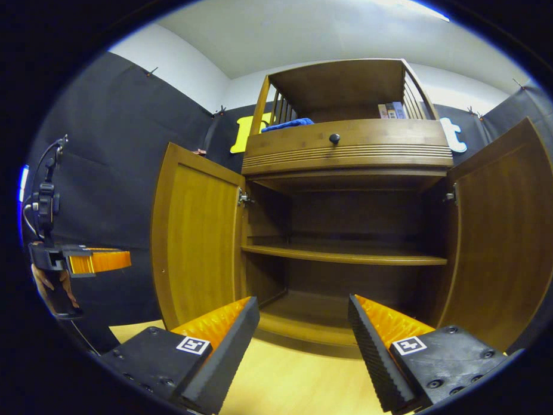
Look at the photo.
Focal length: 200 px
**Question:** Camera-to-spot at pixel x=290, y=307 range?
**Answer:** It's roughly 25.5 inches from the lens.

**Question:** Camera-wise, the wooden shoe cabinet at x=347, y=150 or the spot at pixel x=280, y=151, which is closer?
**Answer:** The wooden shoe cabinet at x=347, y=150, I think.

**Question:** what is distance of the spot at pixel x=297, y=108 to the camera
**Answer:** 36.7 inches.

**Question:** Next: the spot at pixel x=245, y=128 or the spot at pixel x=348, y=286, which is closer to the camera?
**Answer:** The spot at pixel x=348, y=286 is the nearer one.

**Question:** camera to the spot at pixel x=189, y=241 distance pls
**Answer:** Looks like 15.6 inches.

